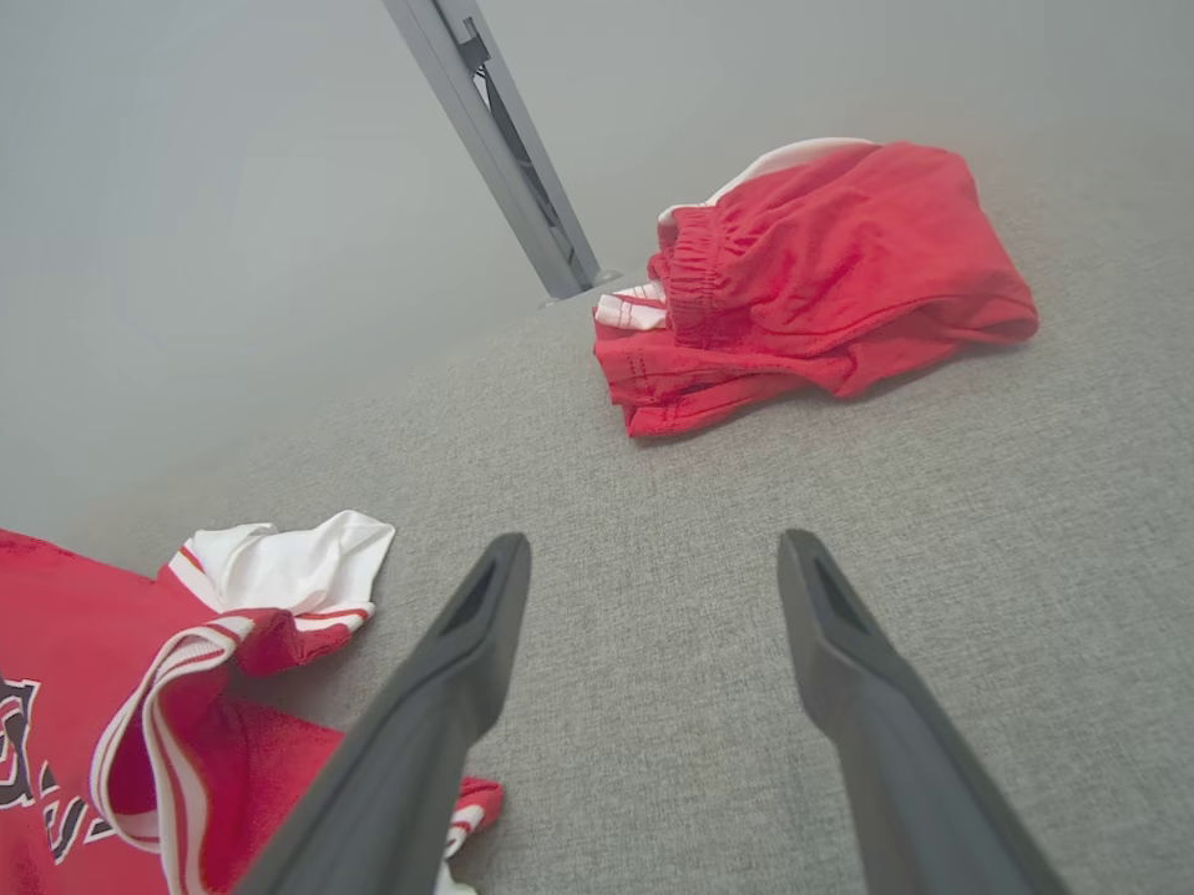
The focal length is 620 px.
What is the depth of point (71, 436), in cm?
78.9
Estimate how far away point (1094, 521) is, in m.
0.169
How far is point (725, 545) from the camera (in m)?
0.210
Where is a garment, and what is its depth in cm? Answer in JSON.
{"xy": [66, 768], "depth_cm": 21.8}
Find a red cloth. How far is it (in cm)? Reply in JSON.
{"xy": [836, 276], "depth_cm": 23.2}
